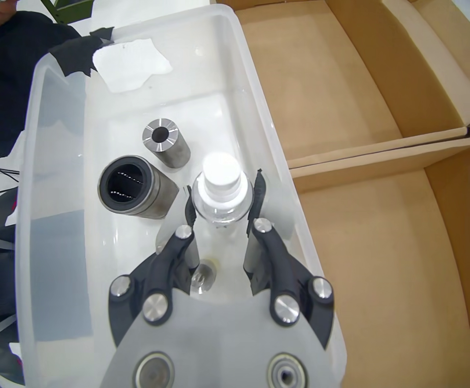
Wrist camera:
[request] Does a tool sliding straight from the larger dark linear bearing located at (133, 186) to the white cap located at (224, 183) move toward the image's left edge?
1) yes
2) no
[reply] 2
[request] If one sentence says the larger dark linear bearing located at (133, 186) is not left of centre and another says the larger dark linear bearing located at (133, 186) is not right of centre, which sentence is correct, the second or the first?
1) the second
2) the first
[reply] 1
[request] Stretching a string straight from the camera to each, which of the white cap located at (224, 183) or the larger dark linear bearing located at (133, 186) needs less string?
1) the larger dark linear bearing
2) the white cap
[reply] 2
